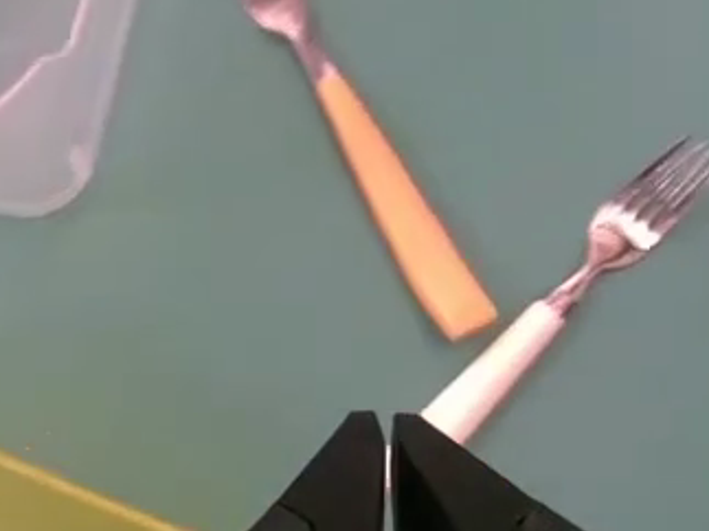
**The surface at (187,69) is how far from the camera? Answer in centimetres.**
27.8 cm.

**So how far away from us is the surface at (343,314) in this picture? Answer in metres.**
0.253 m.

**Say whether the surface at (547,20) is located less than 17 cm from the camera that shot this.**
No.

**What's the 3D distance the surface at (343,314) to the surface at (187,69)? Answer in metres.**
0.114 m.

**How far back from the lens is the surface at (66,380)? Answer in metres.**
0.235 m.

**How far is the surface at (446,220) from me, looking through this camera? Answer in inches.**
10.6 in.

